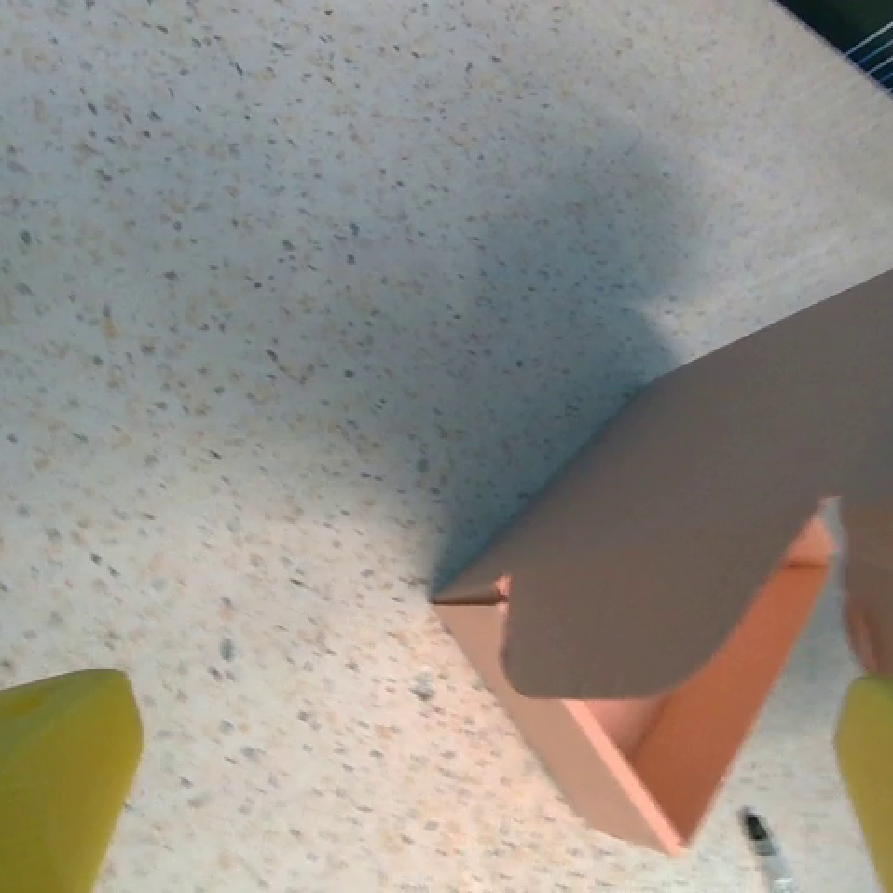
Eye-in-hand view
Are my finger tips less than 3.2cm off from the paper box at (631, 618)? Nope.
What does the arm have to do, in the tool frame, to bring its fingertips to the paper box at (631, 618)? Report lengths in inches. It's 1.2in to the right, 1.3in down and 2.2in forward.
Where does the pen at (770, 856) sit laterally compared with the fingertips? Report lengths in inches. 4.9in to the right or so.
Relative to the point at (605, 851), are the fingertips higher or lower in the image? The fingertips are higher in the image.
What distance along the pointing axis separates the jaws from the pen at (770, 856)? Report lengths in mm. Approx. 130mm.
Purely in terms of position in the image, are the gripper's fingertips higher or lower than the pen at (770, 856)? In the image, the gripper's fingertips appear higher than the pen at (770, 856).
